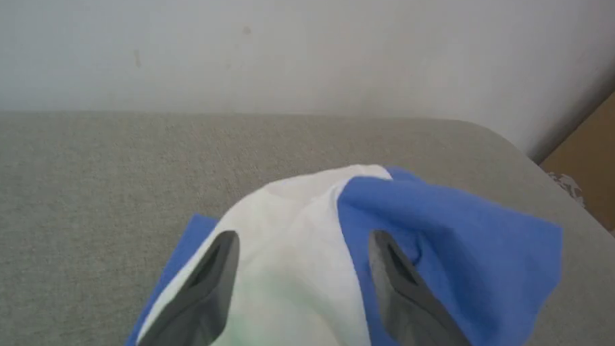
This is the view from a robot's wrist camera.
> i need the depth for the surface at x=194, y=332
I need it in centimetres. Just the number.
7.1
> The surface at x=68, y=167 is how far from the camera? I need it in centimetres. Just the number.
22.8
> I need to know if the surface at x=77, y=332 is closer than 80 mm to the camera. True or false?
false
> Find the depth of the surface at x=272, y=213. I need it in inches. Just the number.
6.1
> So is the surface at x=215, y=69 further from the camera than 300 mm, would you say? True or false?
true
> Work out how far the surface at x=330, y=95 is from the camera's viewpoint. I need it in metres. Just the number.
0.527
